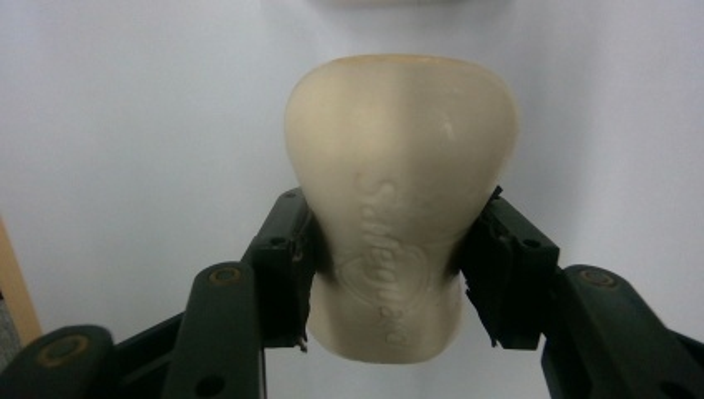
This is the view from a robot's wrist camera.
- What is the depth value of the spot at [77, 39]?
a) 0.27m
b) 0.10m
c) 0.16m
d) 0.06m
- c)
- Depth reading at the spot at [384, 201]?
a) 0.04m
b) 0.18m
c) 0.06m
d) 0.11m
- c)
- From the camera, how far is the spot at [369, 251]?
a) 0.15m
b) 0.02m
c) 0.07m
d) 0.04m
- c)
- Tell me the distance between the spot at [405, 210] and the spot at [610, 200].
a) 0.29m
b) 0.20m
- b)
